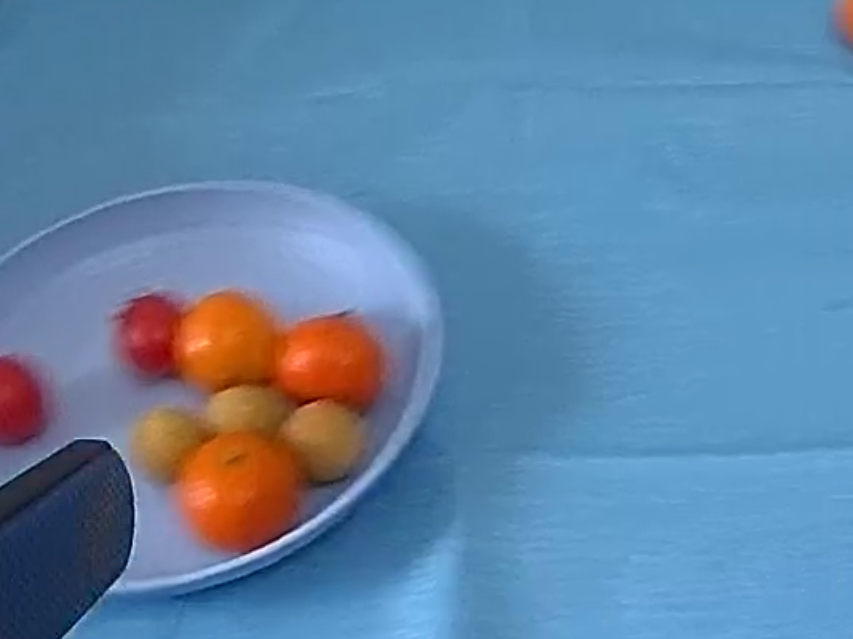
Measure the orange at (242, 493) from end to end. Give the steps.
Real size ≈ 3.6 cm
Endpoints: (214, 436), (267, 542)
Apparent size = √((267 − 214)² + (542 − 436)²) = 119 px
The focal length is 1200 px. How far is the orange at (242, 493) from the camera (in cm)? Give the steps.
Depth = focal length × real size ÷ apparent size = 1200 × 3.6 ÷ 119 = 36.3 cm
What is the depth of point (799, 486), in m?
0.360
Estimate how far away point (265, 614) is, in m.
0.336
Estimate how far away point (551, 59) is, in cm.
56.4
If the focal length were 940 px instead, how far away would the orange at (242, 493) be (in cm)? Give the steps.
Depth = focal length × real size ÷ apparent size = 940 × 3.6 ÷ 119 = 28.4 cm
